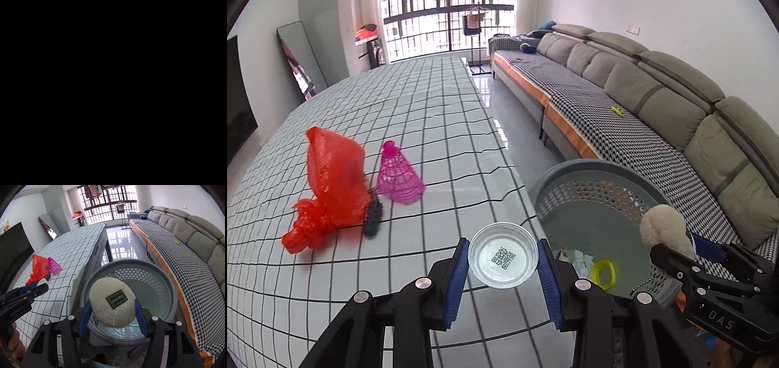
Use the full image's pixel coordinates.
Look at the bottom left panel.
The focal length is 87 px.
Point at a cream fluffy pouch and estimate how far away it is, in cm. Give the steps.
Position in the image: (107, 297)
Edge pixels: (90, 302), (134, 302)
Size in pixels = 134 − 90 = 44 px
Actual size ≈ 5.5 cm
Distance = focal length × actual size / size in pixels = 87 × 5.5 / 44 = 10.9 cm
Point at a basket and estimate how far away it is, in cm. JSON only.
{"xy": [162, 272], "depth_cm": 23.4}
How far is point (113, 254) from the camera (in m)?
1.700
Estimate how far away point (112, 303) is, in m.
0.099
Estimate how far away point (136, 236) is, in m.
2.173
